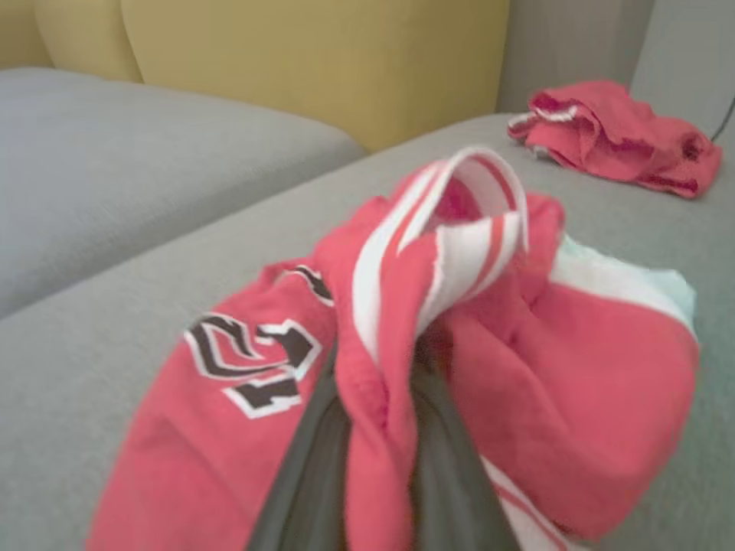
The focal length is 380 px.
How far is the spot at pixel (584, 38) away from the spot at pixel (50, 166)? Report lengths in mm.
From the spot at pixel (584, 38) to the spot at pixel (50, 166) it is 859 mm.
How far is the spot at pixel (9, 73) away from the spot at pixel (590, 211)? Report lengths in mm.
From the spot at pixel (9, 73) to the spot at pixel (590, 211) it is 2220 mm.
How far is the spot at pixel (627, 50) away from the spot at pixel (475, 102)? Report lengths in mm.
From the spot at pixel (627, 50) to the spot at pixel (475, 102) it is 289 mm.
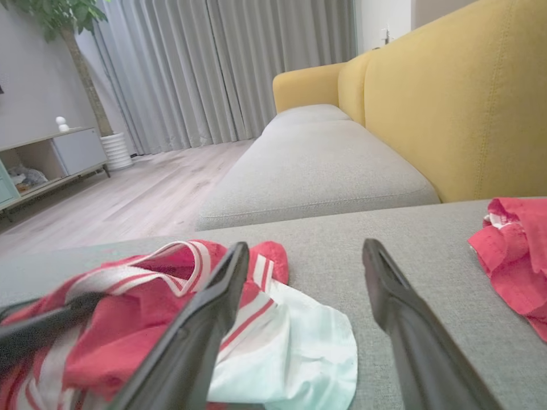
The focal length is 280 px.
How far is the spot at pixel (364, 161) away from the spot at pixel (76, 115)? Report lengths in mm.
From the spot at pixel (364, 161) to the spot at pixel (76, 115) it is 3394 mm.
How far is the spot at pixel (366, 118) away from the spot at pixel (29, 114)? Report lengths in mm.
From the spot at pixel (366, 118) to the spot at pixel (29, 114) it is 2848 mm.
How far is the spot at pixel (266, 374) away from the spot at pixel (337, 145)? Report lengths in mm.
From the spot at pixel (266, 374) to the spot at pixel (337, 145) it is 813 mm.
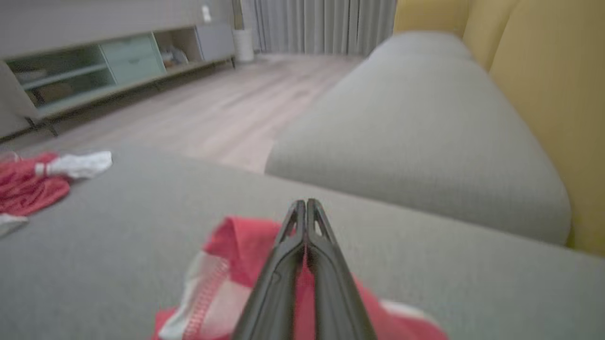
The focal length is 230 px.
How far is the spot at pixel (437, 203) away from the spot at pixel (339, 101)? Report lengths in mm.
From the spot at pixel (437, 203) to the spot at pixel (339, 101) it is 382 mm.
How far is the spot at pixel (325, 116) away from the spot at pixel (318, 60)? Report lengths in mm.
From the spot at pixel (325, 116) to the spot at pixel (318, 60) it is 2827 mm.
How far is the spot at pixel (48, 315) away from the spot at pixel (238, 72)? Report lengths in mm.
From the spot at pixel (48, 315) to the spot at pixel (238, 72) it is 2883 mm.
